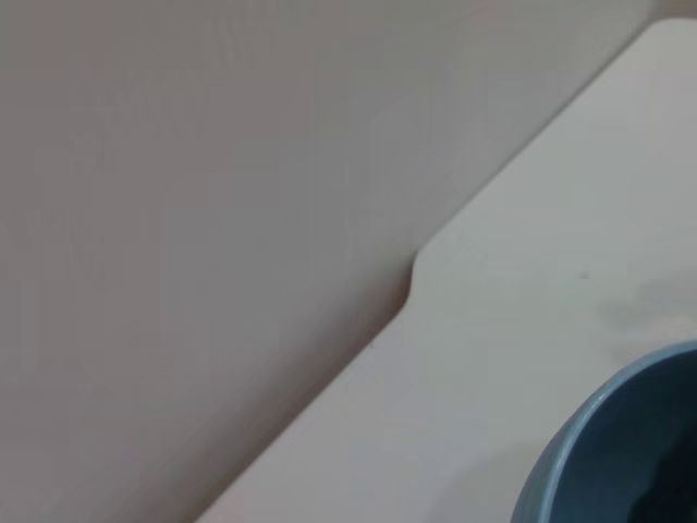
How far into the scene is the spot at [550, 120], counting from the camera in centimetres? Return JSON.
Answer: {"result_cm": 53.4}
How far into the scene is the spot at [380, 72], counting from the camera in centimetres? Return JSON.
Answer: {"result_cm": 34.9}
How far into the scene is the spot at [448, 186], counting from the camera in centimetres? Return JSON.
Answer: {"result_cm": 45.1}
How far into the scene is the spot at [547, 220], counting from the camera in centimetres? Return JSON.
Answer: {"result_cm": 45.8}
